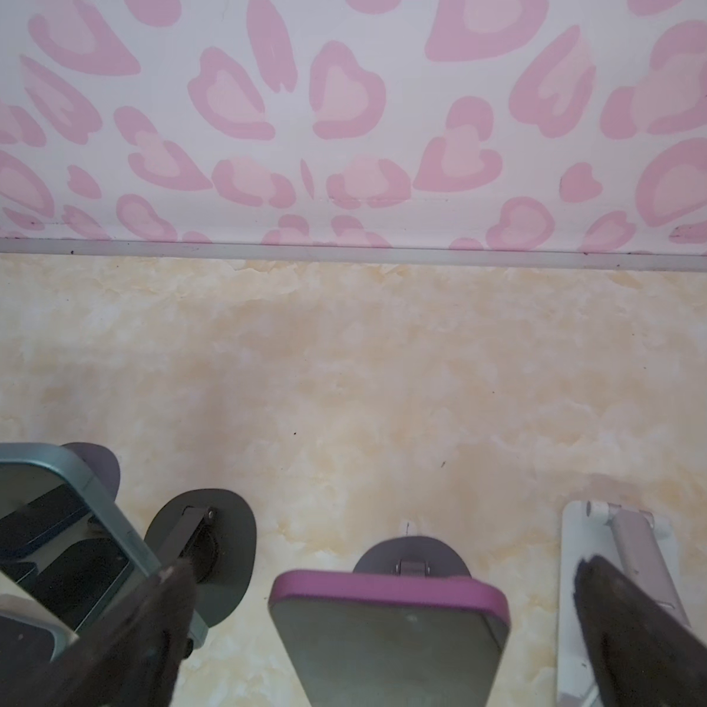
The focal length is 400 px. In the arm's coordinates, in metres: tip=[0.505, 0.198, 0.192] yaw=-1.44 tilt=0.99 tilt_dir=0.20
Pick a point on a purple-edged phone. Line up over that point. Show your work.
Purple-edged phone: pixel (394, 631)
Where the gripper would land: (384, 583)
Error right in the image ≈ 0.002 m
Error up in the image ≈ -0.011 m
Image right, in the arm's axes = (cos(yaw), sin(yaw)) = (cos(-1.44), sin(-1.44)) = (0.130, -0.991)
Image up, in the arm's axes = (-sin(yaw), cos(yaw)) = (0.991, 0.130)
Move = error right × image right + error up × image up = 0.002 × (0.130, -0.991) + (-0.011) × (0.991, 0.130) = (-0.011, -0.003) m
Target = tip + move = (0.505, 0.198) + (-0.011, -0.003) = (0.494, 0.195) m
Length of the move = √((-0.011)² + (-0.003)²) = 0.011 m
Already lined up (within 0.02 m)? 0.011 < 0.02, so yes
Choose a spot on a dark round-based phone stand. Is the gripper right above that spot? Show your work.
Dark round-based phone stand: pixel (406, 555)
Where the gripper would land: (384, 583)
Error right in the image ≈ -0.001 m
Error up in the image ≈ 0.019 m
Image right, in the arm's axes = (cos(yaw), sin(yaw)) = (cos(-1.44), sin(-1.44)) = (0.130, -0.991)
Image up, in the arm's axes = (-sin(yaw), cos(yaw)) = (0.991, 0.130)
Move = error right × image right + error up × image up = -0.001 × (0.130, -0.991) + 0.019 × (0.991, 0.130) = (0.019, 0.003) m
Target = tip + move = (0.505, 0.198) + (0.019, 0.003) = (0.524, 0.201) m
Length of the move = √(0.019² + 0.003²) = 0.019 m
Lined up (within 0.02 m)? 0.019 < 0.02, so yes
